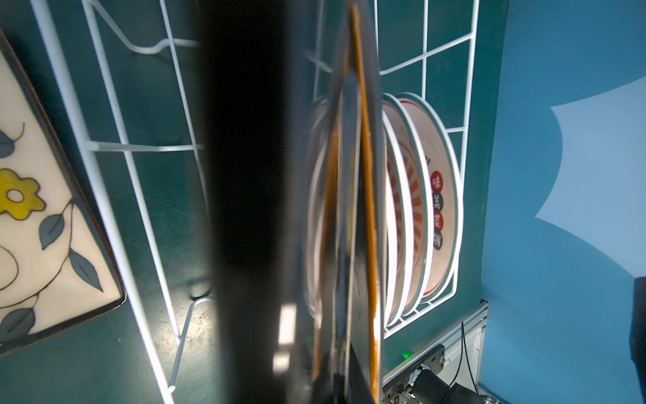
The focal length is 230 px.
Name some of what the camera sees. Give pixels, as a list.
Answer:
- white wire dish rack (105, 147)

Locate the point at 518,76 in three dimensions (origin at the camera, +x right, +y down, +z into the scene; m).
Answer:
(0.418, -0.272, 0.473)

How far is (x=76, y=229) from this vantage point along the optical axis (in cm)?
18.1

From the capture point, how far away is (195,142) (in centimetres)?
21.5

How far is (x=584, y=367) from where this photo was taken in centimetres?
49.2

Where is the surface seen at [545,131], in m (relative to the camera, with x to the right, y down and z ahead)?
(0.462, -0.160, 0.461)

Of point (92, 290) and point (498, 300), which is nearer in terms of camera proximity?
point (92, 290)

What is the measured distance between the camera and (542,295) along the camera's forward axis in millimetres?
526

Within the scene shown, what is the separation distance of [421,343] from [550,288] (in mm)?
320

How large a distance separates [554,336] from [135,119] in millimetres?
853

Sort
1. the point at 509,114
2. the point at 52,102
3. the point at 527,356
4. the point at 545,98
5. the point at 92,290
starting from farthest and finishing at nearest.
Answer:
the point at 527,356 > the point at 509,114 > the point at 545,98 > the point at 92,290 > the point at 52,102

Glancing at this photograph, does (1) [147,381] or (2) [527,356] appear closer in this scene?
(1) [147,381]

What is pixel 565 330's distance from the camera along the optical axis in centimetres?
50.6

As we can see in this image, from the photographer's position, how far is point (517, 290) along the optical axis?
0.56m

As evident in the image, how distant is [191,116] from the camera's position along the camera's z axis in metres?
0.21

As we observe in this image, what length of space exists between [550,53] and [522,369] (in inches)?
27.55

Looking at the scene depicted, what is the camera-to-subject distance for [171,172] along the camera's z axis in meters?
0.21

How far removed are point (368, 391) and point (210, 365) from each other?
0.27 m
